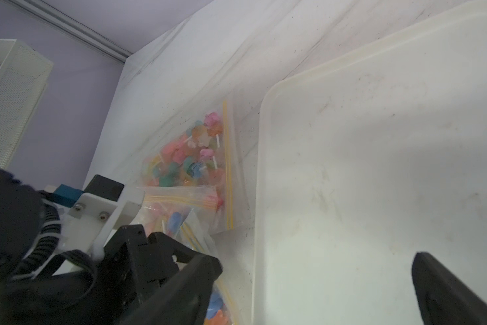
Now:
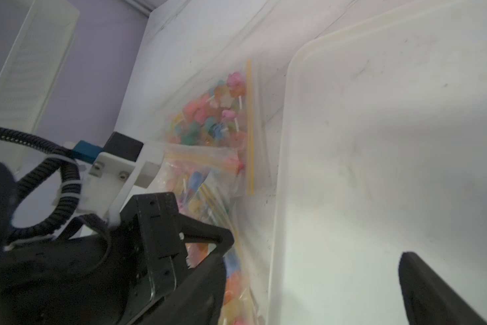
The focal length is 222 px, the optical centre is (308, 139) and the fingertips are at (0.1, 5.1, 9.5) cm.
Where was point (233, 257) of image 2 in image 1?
[216, 295]
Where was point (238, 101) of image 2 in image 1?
[216, 139]
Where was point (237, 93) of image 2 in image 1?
[214, 132]
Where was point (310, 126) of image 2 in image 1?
[284, 158]
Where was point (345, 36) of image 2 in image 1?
[310, 76]
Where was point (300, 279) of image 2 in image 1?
[282, 305]
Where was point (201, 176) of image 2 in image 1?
[180, 216]
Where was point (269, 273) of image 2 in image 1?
[252, 304]
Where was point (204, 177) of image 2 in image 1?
[184, 216]
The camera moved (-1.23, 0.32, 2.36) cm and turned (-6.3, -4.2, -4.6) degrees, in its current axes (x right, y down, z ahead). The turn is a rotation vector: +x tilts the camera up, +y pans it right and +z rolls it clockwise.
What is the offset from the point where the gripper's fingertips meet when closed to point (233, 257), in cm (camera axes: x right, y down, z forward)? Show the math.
In image 1: (216, 295)
Lens distortion: small
Without the rotation = (216, 295) rotated by (6.3, 4.2, 4.6) degrees = (230, 251)
Disparity in y = 251 − 257 = -6 px, too small to triangulate
Depth ≈ 24.8 cm
Right of the camera ≈ -8.4 cm
Down from the camera ≈ 12.4 cm
From the fingertips = (right, down, depth) − fingertips = (-8.4, 12.4, 24.8) − (0.1, 5.1, 9.5) = (-8.5, 7.3, 15.3) cm
Is that point where the fingertips would close? no
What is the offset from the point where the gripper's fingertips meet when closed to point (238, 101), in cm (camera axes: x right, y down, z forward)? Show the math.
In image 1: (216, 139)
Lens distortion: small
Without the rotation = (216, 139) rotated by (6.3, 4.2, 4.6) degrees = (235, 108)
Disparity in y = 108 − 101 = 7 px, too small to triangulate
Depth ≈ 31.1 cm
Right of the camera ≈ -9.8 cm
Down from the camera ≈ -4.9 cm
From the fingertips = (right, down, depth) − fingertips = (-9.8, -4.9, 31.1) − (0.1, 5.1, 9.5) = (-9.9, -10.0, 21.6) cm
Is that point where the fingertips would close? no
